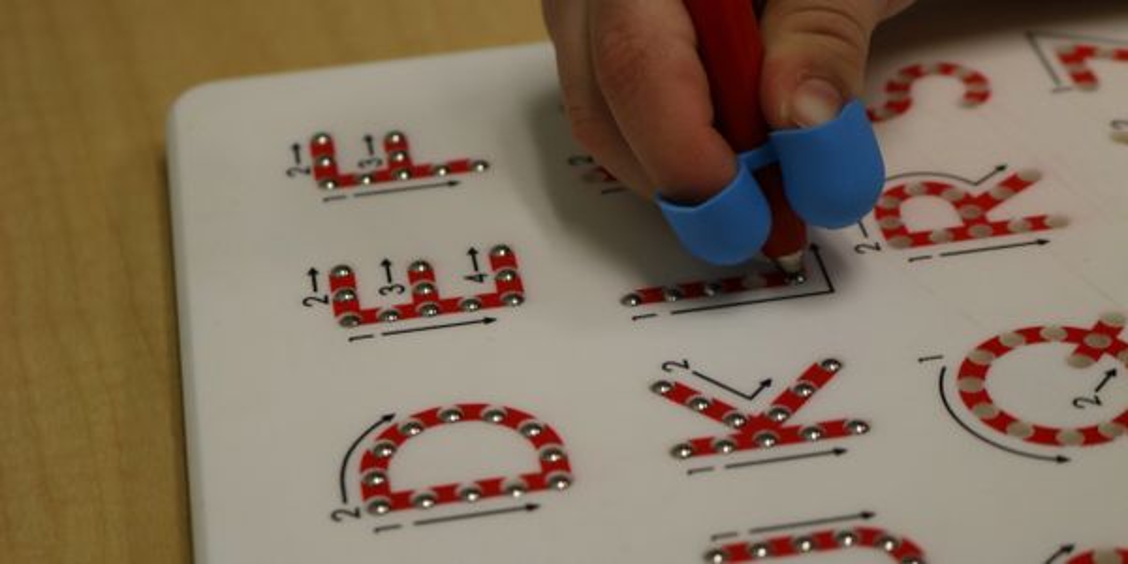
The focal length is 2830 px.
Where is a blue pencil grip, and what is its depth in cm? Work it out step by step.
Position in the image: (809, 187)
Opposite edges: (679, 239), (877, 145)
Size in pixels = √((877 - 679)² + (239 - 145)²) = 219 px
Real size ≈ 4.2 cm
Distance from the camera = focal length × real size / size in pixels = 2830 × 4.2 / 219 = 54.3 cm
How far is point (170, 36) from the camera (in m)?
0.693
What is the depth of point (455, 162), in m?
0.616
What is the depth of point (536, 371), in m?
0.559
